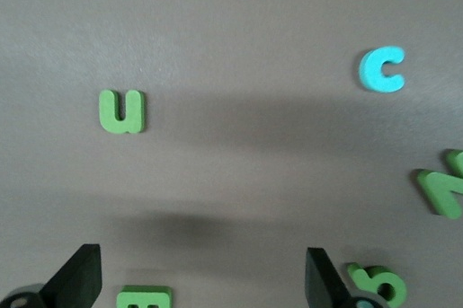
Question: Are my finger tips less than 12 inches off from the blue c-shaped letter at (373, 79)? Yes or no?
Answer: Yes.

